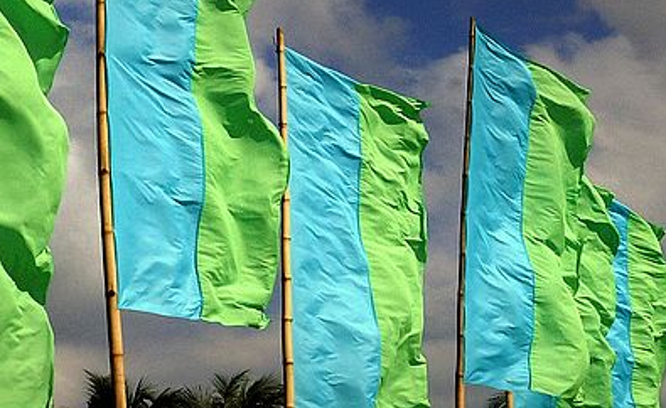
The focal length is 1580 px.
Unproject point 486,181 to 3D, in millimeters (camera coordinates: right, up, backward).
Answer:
(2278, 339, -23406)

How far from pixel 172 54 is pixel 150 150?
50.0 inches

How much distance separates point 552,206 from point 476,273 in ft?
6.85

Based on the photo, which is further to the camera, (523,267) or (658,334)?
(658,334)

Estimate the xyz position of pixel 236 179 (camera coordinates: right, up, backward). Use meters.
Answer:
(-1.09, 0.28, -18.22)

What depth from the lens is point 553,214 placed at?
24180 mm

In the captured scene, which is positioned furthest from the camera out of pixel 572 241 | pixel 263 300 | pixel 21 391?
pixel 572 241

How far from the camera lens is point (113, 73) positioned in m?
17.3

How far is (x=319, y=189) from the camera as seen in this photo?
20.5 m

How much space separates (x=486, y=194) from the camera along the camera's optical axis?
76.6ft

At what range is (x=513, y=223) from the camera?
2358 centimetres

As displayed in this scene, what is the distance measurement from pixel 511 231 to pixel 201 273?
24.4 feet

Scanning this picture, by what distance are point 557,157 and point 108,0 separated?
9195 millimetres

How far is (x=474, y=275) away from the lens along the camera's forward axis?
74.9 ft

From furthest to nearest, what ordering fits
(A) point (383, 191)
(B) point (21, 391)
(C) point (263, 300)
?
(A) point (383, 191) > (C) point (263, 300) > (B) point (21, 391)

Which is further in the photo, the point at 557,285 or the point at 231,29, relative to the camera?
the point at 557,285

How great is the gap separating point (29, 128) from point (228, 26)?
3.36m

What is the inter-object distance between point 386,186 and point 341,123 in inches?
42.3

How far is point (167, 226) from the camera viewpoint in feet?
56.4

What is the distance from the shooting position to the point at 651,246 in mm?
30795

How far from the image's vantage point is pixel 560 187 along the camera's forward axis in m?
24.4

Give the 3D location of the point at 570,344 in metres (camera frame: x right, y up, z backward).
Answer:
(3.57, -2.12, -23.56)

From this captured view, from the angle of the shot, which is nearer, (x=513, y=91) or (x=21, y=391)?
(x=21, y=391)
